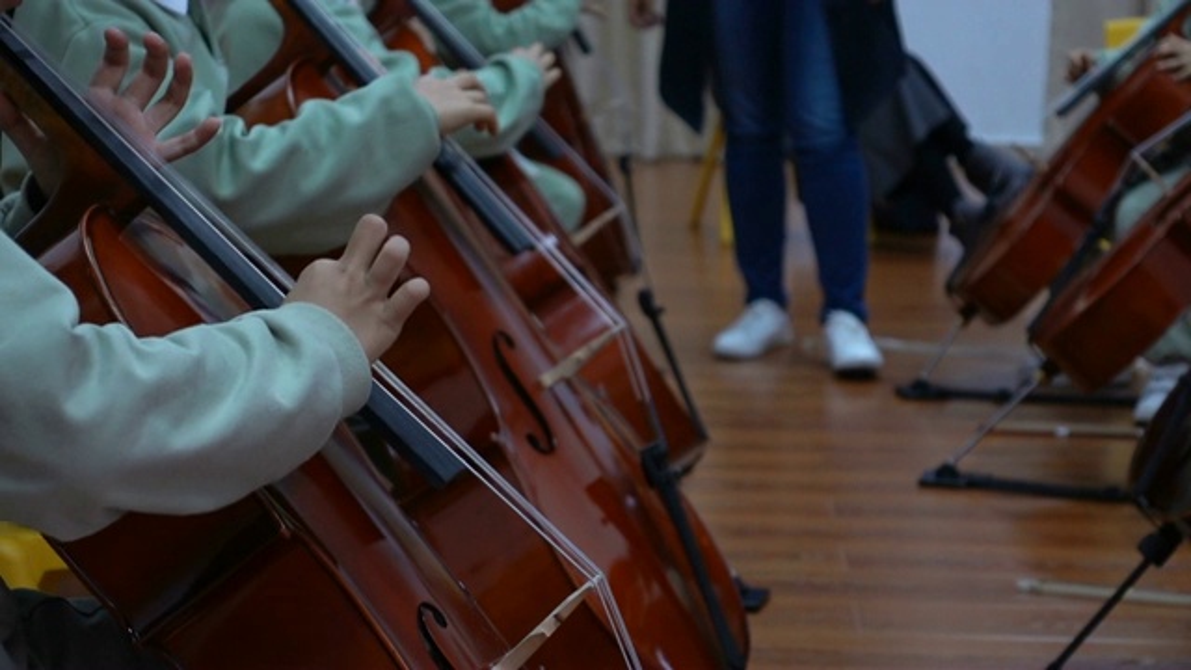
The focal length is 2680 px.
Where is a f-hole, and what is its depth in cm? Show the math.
Pixel: (523, 393)
Edge pixels: (497, 332), (549, 453)
Apparent size = sqrt((549 - 497)^2 + (453 - 332)^2) = 132 px
Actual size: about 13.7 cm
Depth = focal length * actual size / apparent size = 2680 * 13.7 / 132 = 278.2 cm
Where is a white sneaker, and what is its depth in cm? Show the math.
Pixel: (754, 332)
Edge pixels: (713, 350), (788, 315)
Apparent size = sqrt((788 - 713)^2 + (350 - 315)^2) = 83 px
Actual size: about 14.2 cm
Depth = focal length * actual size / apparent size = 2680 * 14.2 / 83 = 458.5 cm
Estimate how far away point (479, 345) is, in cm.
285.1
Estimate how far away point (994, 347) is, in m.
4.64
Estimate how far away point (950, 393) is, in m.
4.30
